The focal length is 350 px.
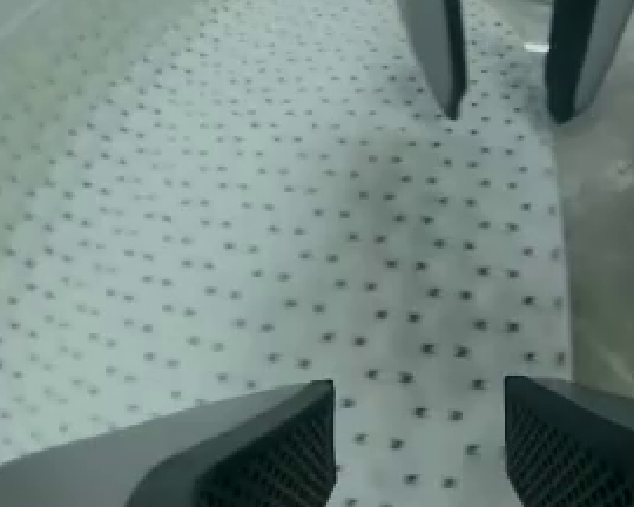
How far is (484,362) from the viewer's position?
0.123 m

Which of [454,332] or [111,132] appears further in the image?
[111,132]

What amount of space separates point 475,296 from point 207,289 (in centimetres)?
11.5

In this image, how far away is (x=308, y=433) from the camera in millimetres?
84

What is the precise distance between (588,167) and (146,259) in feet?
0.775

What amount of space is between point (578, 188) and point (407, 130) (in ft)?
0.316

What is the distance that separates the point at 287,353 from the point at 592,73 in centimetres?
17.0

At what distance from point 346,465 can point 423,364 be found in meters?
0.046

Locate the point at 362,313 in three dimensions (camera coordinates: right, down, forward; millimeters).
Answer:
(17, 24, 141)

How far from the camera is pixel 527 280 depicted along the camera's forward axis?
0.130 m

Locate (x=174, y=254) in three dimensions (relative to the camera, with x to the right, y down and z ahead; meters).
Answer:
(-0.070, 0.001, 0.179)

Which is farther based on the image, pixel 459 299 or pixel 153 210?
pixel 153 210

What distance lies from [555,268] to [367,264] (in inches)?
3.17

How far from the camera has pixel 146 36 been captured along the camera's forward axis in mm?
272

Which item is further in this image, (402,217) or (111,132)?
(111,132)

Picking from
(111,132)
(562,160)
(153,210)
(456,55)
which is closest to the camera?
(456,55)

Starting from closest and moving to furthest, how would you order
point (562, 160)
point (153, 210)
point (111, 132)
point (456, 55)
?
point (456, 55)
point (562, 160)
point (153, 210)
point (111, 132)

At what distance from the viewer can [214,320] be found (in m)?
0.155

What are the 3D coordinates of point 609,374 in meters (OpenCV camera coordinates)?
(0.111, 0.054, 0.109)

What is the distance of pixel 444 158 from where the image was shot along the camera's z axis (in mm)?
162

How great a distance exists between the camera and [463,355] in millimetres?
128

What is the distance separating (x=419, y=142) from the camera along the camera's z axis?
0.170 m

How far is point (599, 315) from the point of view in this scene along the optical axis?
0.119 m
